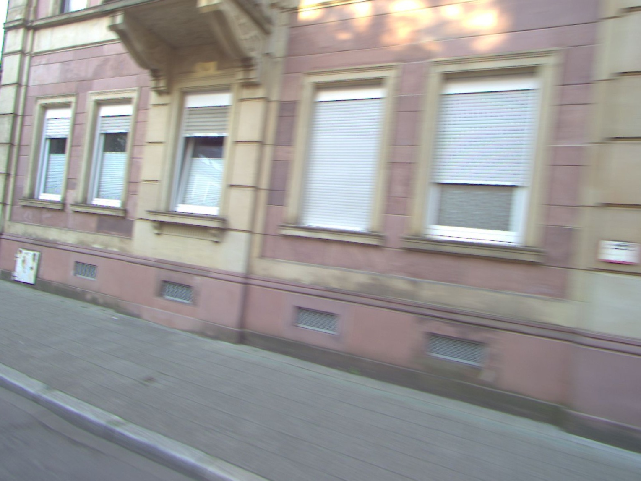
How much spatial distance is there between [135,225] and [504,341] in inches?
222

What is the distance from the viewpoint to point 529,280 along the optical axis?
175 inches

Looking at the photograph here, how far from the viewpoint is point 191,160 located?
666cm

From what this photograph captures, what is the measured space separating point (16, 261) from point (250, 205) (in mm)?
5488

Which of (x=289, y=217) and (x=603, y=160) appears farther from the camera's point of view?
(x=289, y=217)

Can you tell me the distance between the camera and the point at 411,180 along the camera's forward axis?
16.5ft

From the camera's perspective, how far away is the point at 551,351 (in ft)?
13.8

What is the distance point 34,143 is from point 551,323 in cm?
938

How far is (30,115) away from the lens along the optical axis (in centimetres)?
822

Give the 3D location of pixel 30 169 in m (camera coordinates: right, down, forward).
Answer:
(-5.91, -1.39, 8.12)

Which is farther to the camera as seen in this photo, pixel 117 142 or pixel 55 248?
pixel 117 142

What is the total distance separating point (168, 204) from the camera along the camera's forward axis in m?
6.38

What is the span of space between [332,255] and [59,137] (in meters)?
6.42

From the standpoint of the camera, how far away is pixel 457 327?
14.9 feet

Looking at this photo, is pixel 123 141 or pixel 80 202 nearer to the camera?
pixel 80 202

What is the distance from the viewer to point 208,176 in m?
6.48

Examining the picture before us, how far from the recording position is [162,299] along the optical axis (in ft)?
20.2

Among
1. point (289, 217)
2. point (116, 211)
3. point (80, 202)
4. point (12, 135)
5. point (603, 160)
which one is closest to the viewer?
point (603, 160)

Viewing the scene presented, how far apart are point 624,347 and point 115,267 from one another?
269 inches

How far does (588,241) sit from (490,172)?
1182 mm

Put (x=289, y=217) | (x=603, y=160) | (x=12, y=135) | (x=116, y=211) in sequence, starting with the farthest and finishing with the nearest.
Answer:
(x=12, y=135), (x=116, y=211), (x=289, y=217), (x=603, y=160)

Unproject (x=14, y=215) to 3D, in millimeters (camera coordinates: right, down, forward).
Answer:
(-6330, -493, 8202)

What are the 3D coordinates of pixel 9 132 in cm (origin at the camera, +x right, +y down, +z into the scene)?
(-644, -216, 824)
